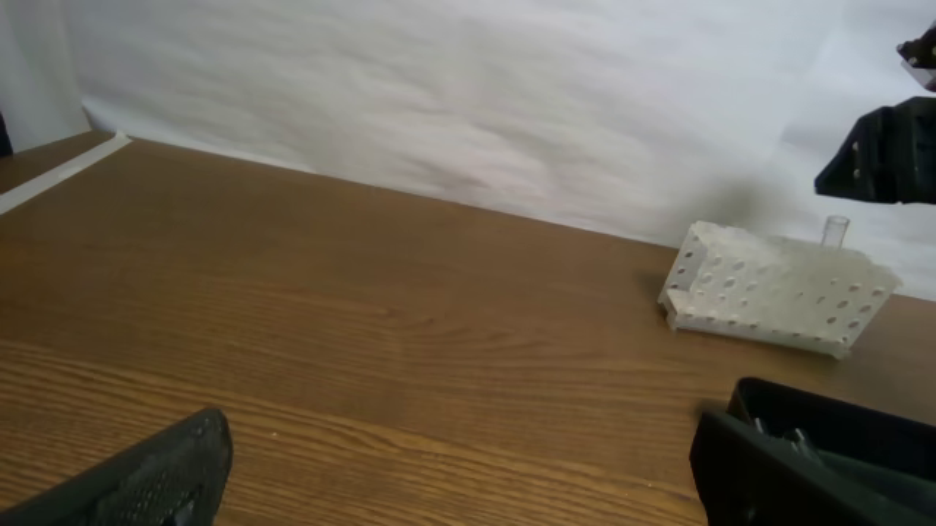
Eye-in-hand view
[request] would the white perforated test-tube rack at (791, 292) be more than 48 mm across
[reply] Yes
